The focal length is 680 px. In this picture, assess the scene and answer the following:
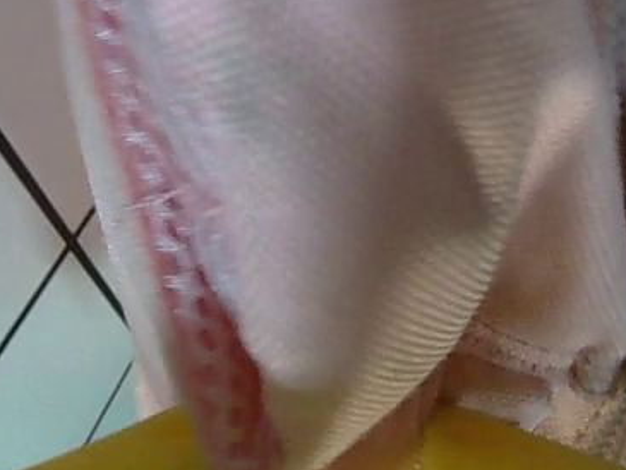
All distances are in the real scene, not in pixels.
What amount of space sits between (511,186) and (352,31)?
25mm

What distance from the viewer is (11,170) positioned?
0.182 meters

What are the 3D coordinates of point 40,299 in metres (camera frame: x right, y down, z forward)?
(-0.087, 0.020, 0.218)

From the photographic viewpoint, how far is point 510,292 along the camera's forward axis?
88mm

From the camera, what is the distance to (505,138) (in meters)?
0.073

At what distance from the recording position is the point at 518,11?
69mm

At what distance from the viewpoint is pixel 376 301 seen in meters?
0.076

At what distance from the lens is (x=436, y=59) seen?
0.229 ft

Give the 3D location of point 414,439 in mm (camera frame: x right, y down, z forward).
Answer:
(12, 25, 84)

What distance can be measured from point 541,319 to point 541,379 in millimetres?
10

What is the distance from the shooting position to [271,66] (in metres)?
0.069

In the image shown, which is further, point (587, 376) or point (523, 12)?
point (587, 376)

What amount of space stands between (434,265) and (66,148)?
0.156 m

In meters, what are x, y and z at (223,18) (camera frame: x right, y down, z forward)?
(-0.009, -0.022, 0.068)

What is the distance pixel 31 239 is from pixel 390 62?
16.3cm

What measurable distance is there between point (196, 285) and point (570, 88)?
47mm

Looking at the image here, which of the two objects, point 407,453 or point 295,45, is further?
point 407,453

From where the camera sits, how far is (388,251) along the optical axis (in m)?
0.074

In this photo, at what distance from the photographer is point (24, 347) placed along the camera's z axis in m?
0.220
